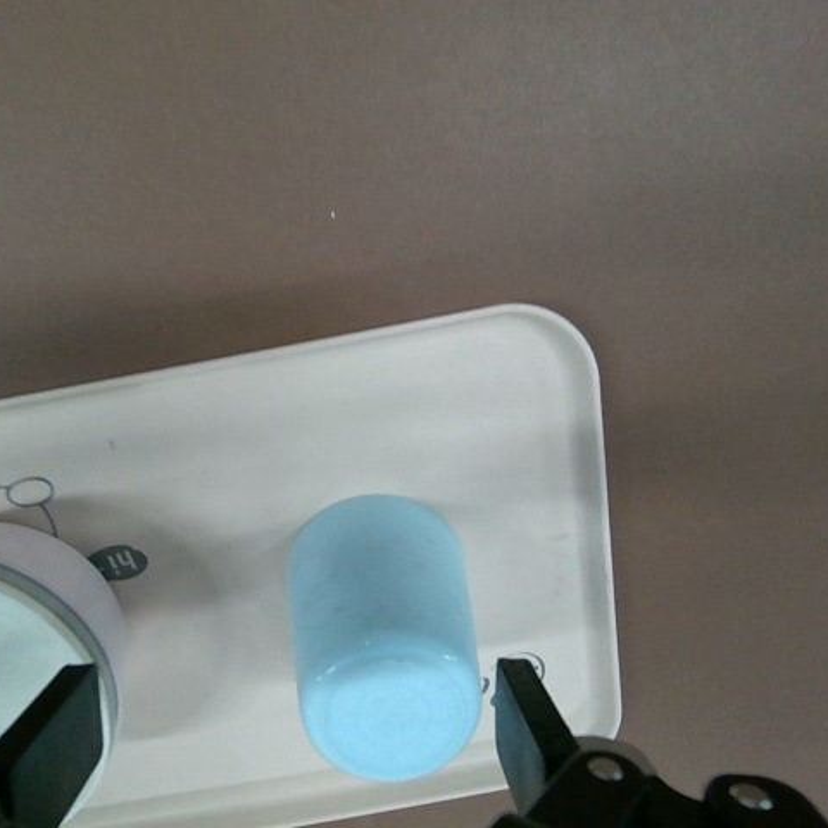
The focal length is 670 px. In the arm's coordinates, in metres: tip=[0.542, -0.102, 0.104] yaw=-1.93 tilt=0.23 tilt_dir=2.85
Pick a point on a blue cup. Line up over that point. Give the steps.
Blue cup: at (382, 637)
Spot straight below the gripper: (312, 491)
Error right in the image ≈ 0.022 m
Error up in the image ≈ -0.014 m
Image right, in the arm's axes = (cos(yaw), sin(yaw)) = (cos(-1.93), sin(-1.93)) = (-0.352, -0.936)
Image up, in the arm's axes = (-sin(yaw), cos(yaw)) = (0.936, -0.352)
Move = error right × image right + error up × image up = 0.022 × (-0.352, -0.936) + (-0.014) × (0.936, -0.352) = (-0.021, -0.016) m
Goal = tip + move = (0.542, -0.102) + (-0.021, -0.016) = (0.521, -0.118) m
Length of the move = √((-0.021)² + (-0.016)²) = 0.026 m
Lined up before moving (within 0.02 m)? 0.026 ≥ 0.02, so no
